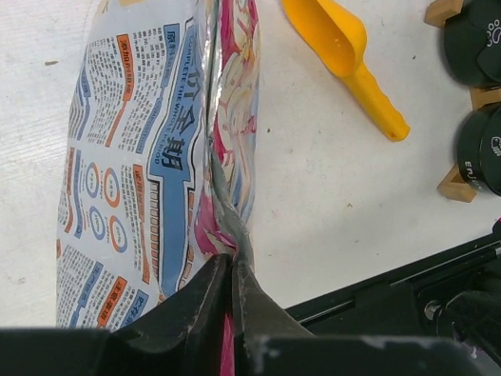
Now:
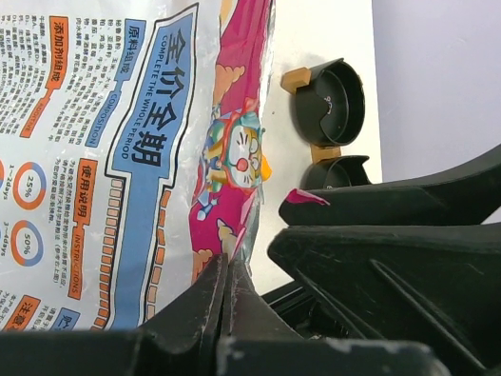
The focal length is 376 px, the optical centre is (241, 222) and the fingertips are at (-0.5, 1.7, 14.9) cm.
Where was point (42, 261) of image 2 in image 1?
[127, 249]
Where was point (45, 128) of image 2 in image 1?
[117, 138]
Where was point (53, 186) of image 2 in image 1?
[123, 188]
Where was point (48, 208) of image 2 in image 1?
[123, 207]
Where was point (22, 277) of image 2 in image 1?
[118, 261]
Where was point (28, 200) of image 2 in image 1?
[112, 199]
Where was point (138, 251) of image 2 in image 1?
[175, 248]
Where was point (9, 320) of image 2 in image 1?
[108, 295]
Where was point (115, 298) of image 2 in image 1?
[163, 291]
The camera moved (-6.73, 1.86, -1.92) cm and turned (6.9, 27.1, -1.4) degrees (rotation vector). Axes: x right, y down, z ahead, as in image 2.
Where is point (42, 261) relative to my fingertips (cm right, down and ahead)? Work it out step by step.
In image 1: (127, 249)
Lens distortion: small
Without the rotation = (127, 249) rotated by (-6.9, -27.1, 1.4) degrees = (-129, 307)
Shift in x = -129 - 42 = -171 px
Pixels from centre = -129 - 241 = -370 px
Depth = (focal length * move right - pixels from centre * move ahead) / shift = (376 * (-6.73) - (-370) * (-1.92)) / (-171) = (-2530.48 - 710.4) / (-171) = -3240.88 / (-171) = 19.0 cm
Right of the camera = (x - centre x) * depth / focal length = (42 - 241) * 19.0 / 376 = -10.1 cm
Down from the camera = (y - centre y) * depth / focal length = (261 - 222) * 19.0 / 376 = 2.0 cm
Offset = (right, down, depth) - fingertips = (-10.1, 2.0, 19.0) - (-0.5, 1.7, 14.9) = (-9.6, 0.3, 4.1) cm
Between the fingers? no
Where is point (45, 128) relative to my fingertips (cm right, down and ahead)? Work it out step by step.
In image 1: (117, 138)
Lens distortion: small
Without the rotation = (117, 138) rotated by (-6.9, -27.1, 1.4) degrees = (-130, 158)
Shift in x = -130 - 45 = -175 px
Pixels from centre = -130 - 241 = -371 px
Depth = (focal length * move right - pixels from centre * move ahead) / shift = (376 * (-6.73) - (-371) * (-1.92)) / (-175) = (-2530.48 - 712.32) / (-175) = -3242.8 / (-175) = 18.5 cm
Right of the camera ~ -9.8 cm
Down from the camera ~ -4.7 cm
Offset = (right, down, depth) - fingertips = (-9.8, -4.7, 18.5) - (-0.5, 1.7, 14.9) = (-9.3, -6.4, 3.6) cm
Between the fingers? no
